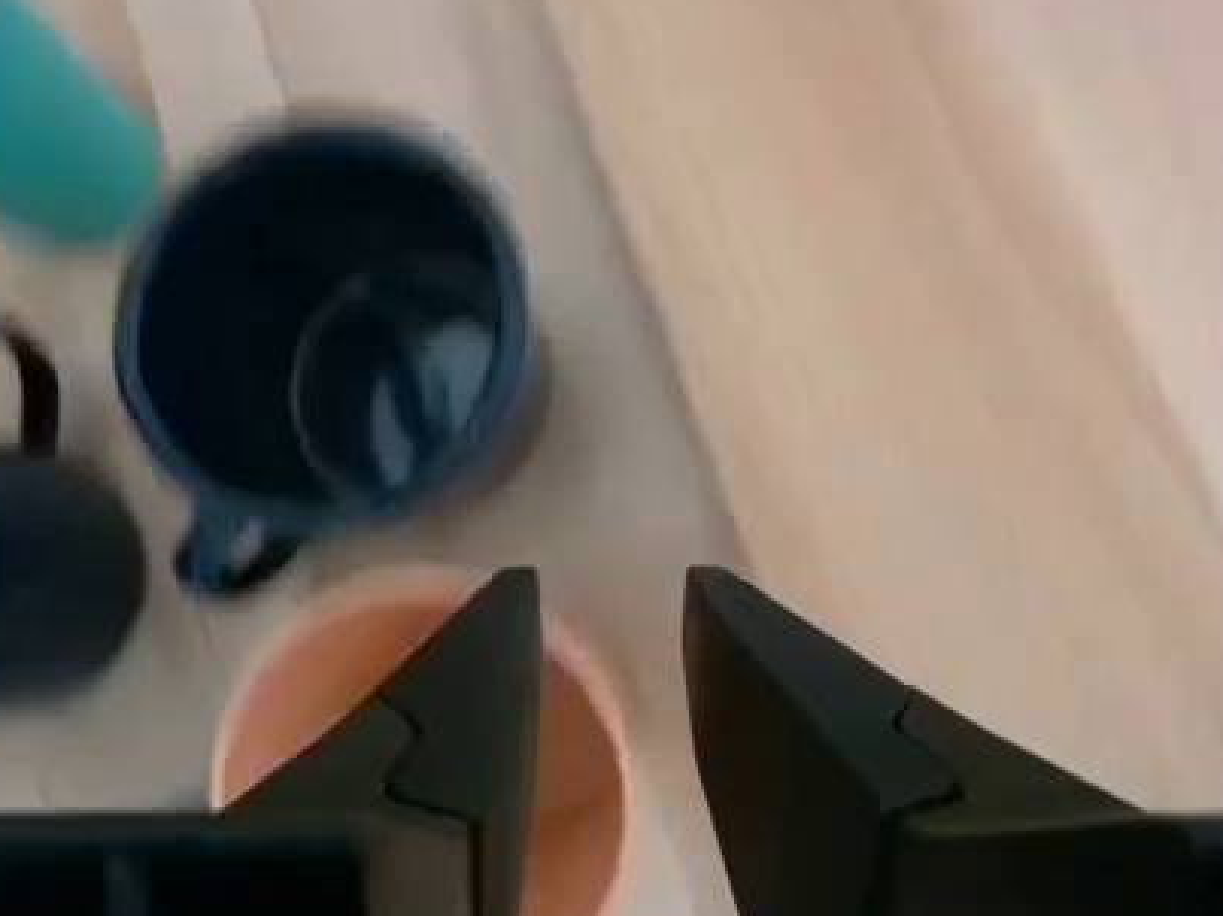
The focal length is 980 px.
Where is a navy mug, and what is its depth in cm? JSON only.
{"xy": [329, 344], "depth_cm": 32.0}
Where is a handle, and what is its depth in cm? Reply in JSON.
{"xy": [232, 553], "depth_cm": 25.2}
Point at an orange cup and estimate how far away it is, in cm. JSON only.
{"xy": [380, 614], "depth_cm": 18.1}
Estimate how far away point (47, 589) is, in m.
0.27
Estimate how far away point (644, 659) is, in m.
0.29
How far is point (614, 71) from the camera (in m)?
0.28
